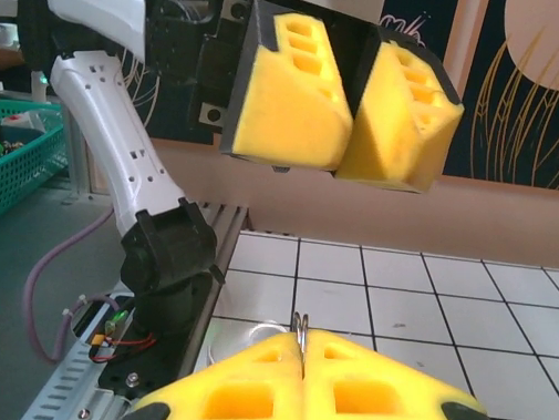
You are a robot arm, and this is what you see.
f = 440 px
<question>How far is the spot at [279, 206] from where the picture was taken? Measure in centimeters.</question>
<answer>77.5 centimeters.</answer>
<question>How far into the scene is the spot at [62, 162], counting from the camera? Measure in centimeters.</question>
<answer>84.6 centimeters.</answer>
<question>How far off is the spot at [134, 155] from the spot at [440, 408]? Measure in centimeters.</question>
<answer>42.7 centimeters.</answer>
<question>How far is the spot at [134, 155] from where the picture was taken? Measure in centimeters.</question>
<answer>44.5 centimeters.</answer>
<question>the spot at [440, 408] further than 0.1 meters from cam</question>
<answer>No.</answer>
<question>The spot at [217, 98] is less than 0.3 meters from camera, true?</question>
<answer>Yes.</answer>
